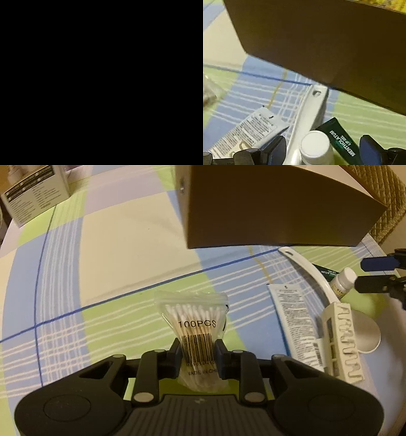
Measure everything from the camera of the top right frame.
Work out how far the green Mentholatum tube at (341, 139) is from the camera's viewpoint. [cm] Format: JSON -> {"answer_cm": 19}
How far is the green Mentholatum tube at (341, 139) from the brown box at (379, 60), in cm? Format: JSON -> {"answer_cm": 8}
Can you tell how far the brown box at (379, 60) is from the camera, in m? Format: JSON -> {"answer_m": 0.17}
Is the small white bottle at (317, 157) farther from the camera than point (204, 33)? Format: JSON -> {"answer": false}
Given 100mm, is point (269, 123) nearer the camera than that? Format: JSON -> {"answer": false}
